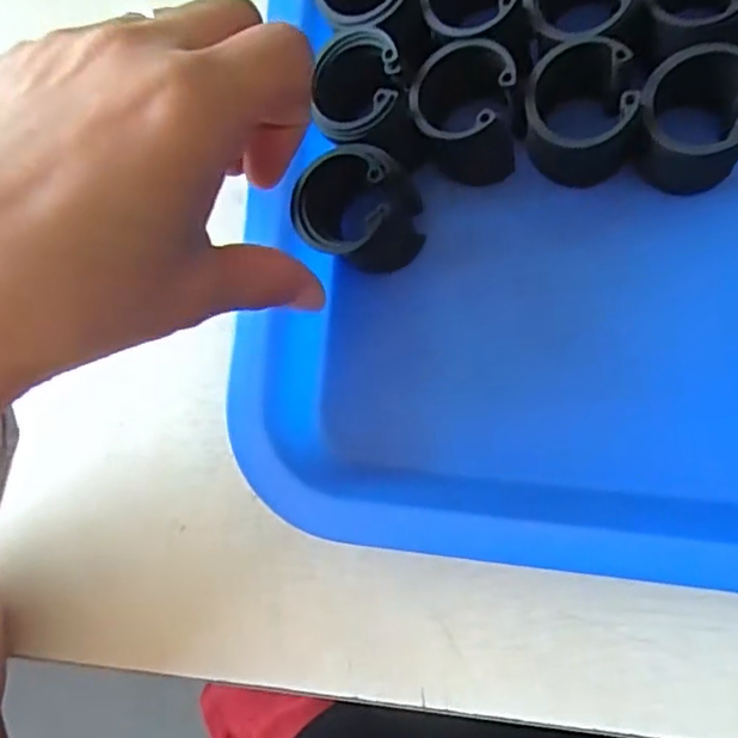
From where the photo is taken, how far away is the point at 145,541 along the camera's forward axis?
27.0 cm

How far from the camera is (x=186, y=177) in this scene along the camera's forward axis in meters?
0.167

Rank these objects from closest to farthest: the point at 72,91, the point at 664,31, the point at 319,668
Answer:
1. the point at 72,91
2. the point at 664,31
3. the point at 319,668

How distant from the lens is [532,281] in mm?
264

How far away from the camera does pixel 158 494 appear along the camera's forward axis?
0.269 m

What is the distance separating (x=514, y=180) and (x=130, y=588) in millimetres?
212

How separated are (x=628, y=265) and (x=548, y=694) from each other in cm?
15.3

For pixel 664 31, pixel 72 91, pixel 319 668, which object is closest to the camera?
pixel 72 91

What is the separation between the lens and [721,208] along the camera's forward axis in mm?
246

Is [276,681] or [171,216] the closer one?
[171,216]

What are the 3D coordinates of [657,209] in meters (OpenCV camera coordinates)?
(0.103, -0.057, 0.252)

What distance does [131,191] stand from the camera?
158mm

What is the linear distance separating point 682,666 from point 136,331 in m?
0.209

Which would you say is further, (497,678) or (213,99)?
(497,678)

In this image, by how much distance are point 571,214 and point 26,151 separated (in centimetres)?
18.3

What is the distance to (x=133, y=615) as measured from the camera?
270 mm

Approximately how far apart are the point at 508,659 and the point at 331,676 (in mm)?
64

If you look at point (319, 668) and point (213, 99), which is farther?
point (319, 668)

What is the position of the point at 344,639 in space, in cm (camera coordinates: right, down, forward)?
(-0.9, 9.9, 25.8)

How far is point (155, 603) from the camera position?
26.9 centimetres

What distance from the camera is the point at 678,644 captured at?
0.241m

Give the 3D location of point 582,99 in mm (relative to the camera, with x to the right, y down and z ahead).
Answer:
(78, -98, 257)

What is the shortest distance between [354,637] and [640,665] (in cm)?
10.0
